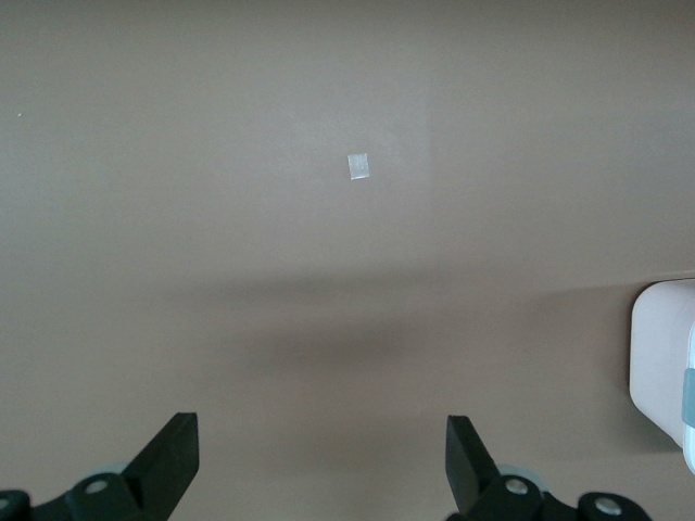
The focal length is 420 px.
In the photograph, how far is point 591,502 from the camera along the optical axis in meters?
0.098

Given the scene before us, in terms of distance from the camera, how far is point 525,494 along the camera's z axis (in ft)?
0.332

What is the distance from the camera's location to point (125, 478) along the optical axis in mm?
111

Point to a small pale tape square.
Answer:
[359,167]

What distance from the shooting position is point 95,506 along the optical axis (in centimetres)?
9.4

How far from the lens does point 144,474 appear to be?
0.113 metres
